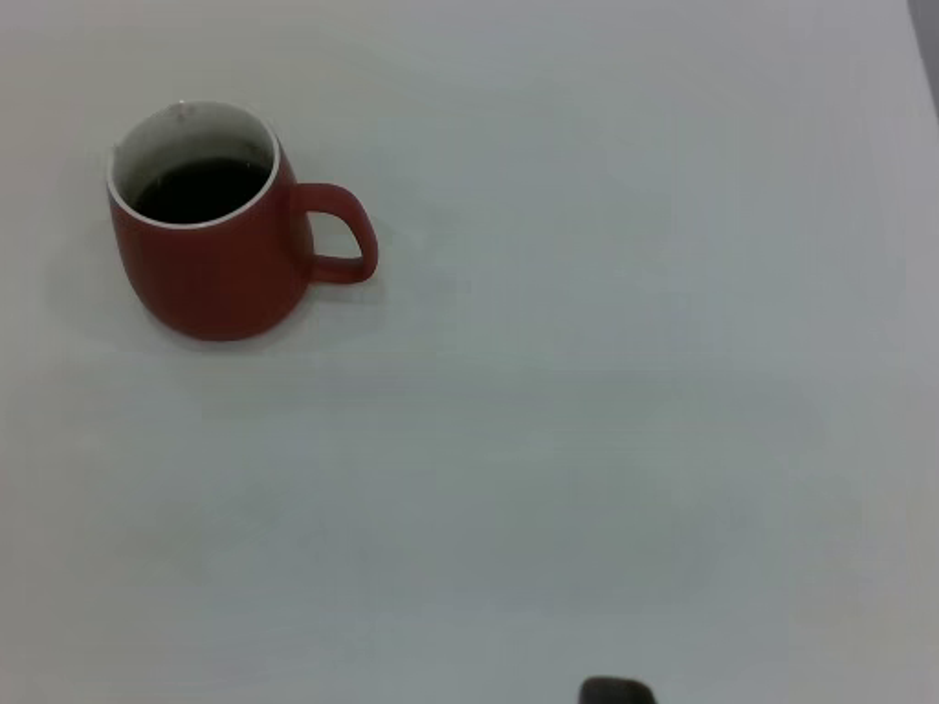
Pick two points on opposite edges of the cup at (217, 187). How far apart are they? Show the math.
Actual size ≈ 11.4 cm
Endpoints: (175, 105), (283, 317)
Size in the image = √((283 − 175)² + (317 − 105)²) = 238 px
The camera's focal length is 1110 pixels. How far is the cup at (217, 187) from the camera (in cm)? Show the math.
Depth = focal length × actual size ÷ size in the image = 1110 × 11.4 ÷ 238 = 53.2 cm
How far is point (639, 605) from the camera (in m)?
0.507
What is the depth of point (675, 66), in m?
0.685
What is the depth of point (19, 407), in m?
0.552
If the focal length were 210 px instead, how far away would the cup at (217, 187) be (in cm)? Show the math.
Depth = focal length × actual size ÷ size in the image = 210 × 11.4 ÷ 238 = 10.1 cm
